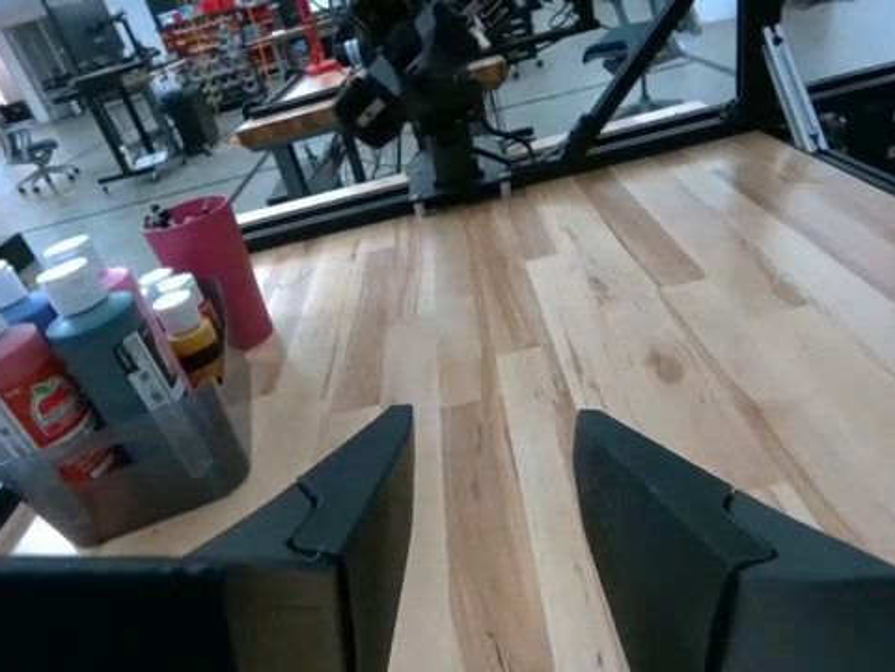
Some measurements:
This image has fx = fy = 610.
**Question:** lateral offset of the grey bin at 120,463 from the gripper fingers?
[a] left: 20.4cm [b] right: 20.4cm
**Answer:** a

**Question:** Along the approach direction, how far must the gripper still advance to reach the grey bin at 120,463?
[a] 74.7cm [b] 40.4cm [c] 11.8cm [d] 21.8cm
**Answer:** d

